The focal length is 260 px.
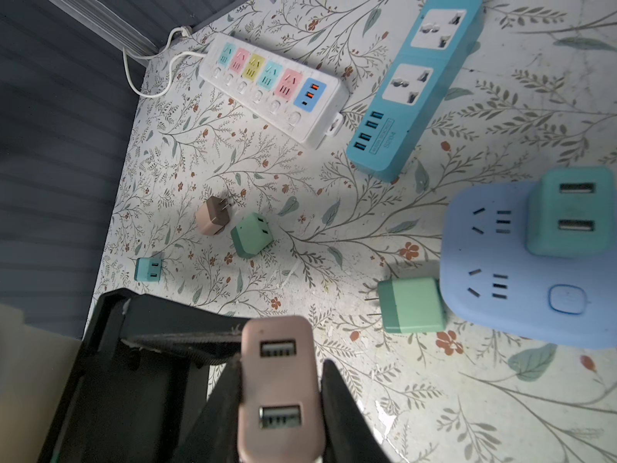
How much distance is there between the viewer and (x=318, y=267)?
0.298 meters

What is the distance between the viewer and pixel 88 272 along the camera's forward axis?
0.609m

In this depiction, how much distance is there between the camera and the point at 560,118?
0.216 m

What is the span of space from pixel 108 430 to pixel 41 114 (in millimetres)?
726

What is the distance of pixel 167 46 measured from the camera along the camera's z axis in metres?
0.630

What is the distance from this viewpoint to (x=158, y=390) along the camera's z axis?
12.6 centimetres

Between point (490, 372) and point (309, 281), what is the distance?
0.555ft

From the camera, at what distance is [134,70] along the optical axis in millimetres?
659

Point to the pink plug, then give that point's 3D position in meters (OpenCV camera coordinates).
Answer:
[278, 384], at (-0.010, 0.045, 0.081)

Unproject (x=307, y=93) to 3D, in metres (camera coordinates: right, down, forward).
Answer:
(-0.004, -0.156, 0.311)

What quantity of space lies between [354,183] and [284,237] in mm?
107

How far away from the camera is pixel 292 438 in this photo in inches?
2.91

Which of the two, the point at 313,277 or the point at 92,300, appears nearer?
the point at 313,277

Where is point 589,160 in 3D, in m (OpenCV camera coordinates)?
(0.197, -0.048, 0.205)

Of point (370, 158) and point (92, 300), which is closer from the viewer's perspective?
point (370, 158)

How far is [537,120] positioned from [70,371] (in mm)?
337

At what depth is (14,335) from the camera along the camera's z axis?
0.065 meters

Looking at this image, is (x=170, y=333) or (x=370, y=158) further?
(x=370, y=158)
